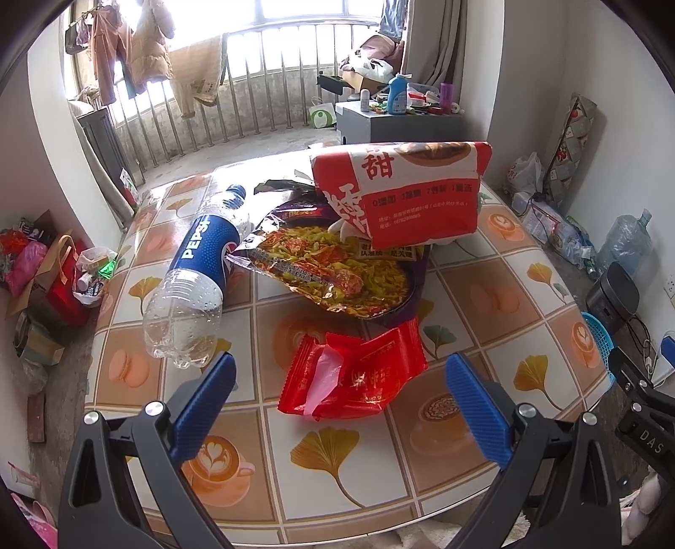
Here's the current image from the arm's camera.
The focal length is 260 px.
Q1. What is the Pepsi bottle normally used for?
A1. Holding a soft drink

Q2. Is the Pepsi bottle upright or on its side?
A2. The Pepsi bottle is lying on its side.

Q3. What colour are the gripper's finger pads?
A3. Blue

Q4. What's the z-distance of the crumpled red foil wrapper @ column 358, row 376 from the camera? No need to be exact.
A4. 190 millimeters

